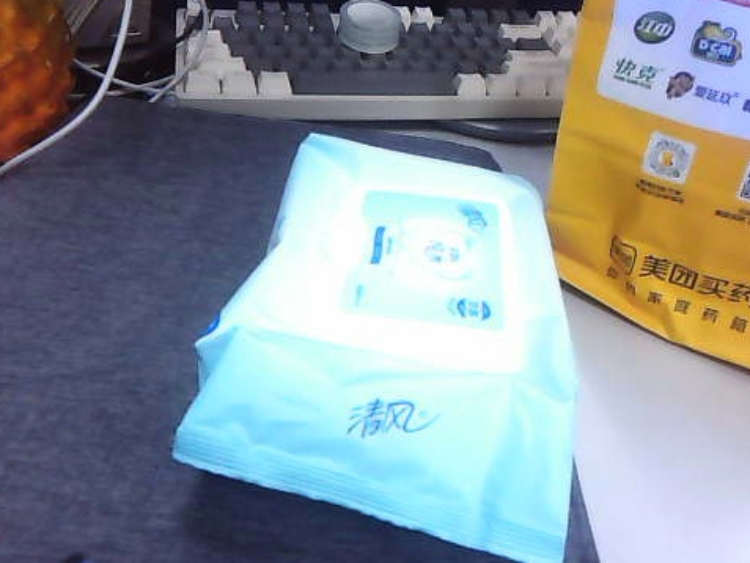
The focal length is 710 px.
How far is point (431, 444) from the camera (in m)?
0.21
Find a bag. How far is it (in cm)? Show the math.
Position in the image: (386, 368)
Edge pixels: (241, 288), (574, 386)
Apparent size = √((574 - 241)² + (386 - 288)²) = 347 px
Actual size ≈ 11.8 cm
Depth = focal length · actual size / apparent size = 710 · 11.8 / 347 = 24.1 cm
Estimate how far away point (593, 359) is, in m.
0.34
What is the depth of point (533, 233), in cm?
30.4
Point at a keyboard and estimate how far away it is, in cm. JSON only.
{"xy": [277, 62], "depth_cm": 51.4}
